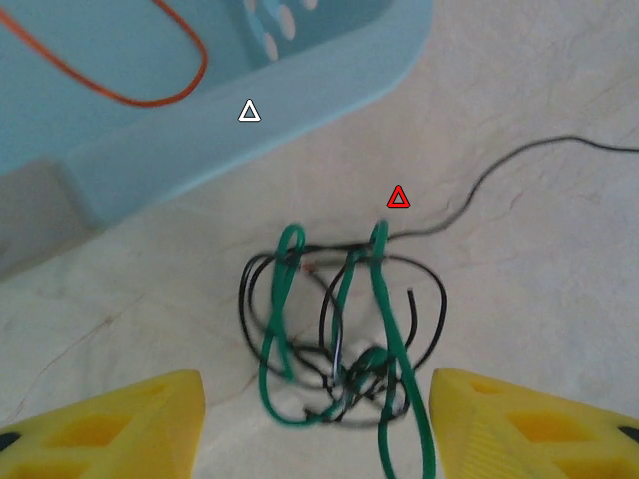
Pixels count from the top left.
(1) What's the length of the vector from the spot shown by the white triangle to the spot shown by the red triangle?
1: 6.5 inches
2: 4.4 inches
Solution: 2: 4.4 inches
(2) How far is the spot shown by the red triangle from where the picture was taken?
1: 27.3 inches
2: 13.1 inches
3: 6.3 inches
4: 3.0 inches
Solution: 3: 6.3 inches
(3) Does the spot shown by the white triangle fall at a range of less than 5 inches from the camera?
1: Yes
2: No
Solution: 1: Yes
